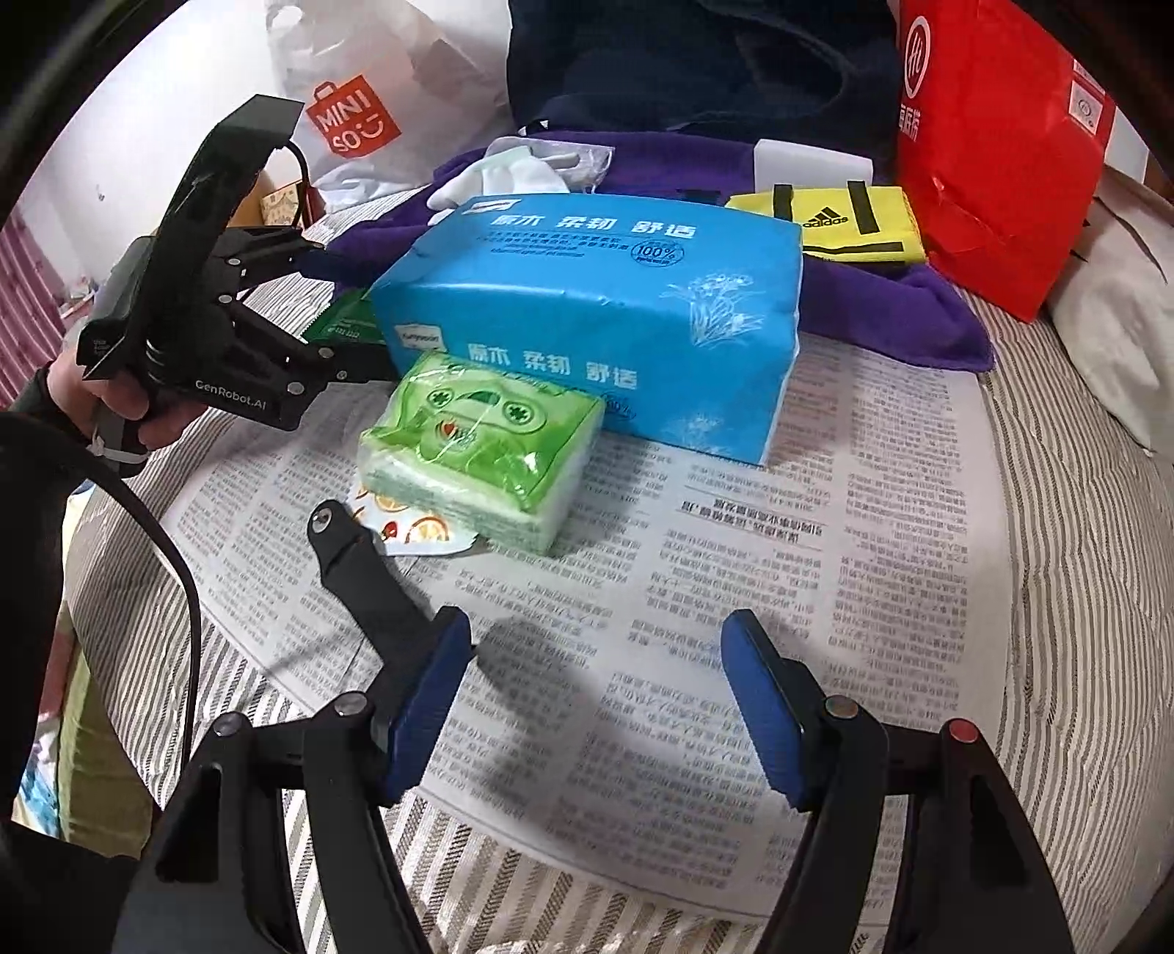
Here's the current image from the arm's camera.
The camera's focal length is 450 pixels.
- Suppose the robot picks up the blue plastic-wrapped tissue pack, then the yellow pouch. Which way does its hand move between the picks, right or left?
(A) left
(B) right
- (B) right
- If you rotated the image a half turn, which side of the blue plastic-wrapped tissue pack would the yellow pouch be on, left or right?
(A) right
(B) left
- (B) left
